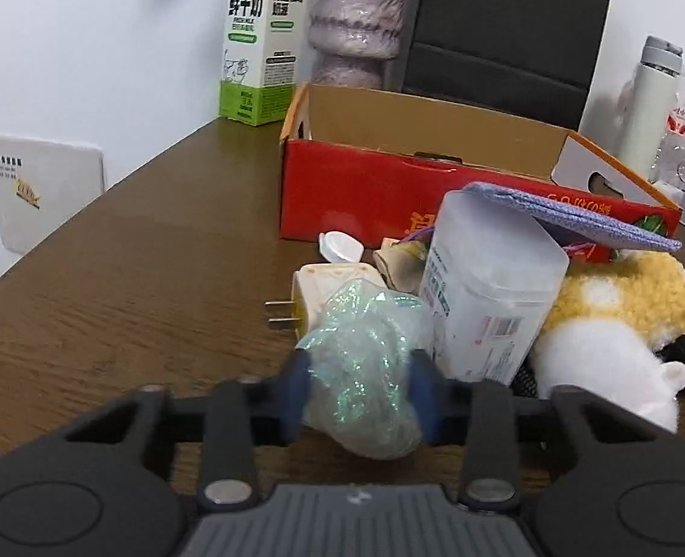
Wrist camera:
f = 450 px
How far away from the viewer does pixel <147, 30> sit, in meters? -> About 0.661 meters from the camera.
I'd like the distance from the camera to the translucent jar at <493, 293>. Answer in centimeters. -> It's 16.1 centimeters away.
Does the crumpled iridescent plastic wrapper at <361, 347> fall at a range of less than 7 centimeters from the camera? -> no
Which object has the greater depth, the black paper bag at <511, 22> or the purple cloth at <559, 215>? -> The black paper bag is the more distant one.
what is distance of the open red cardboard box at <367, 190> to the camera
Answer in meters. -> It's roughly 0.289 meters from the lens.
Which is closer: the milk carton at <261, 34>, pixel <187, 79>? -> It looks like the milk carton at <261, 34> is nearer.
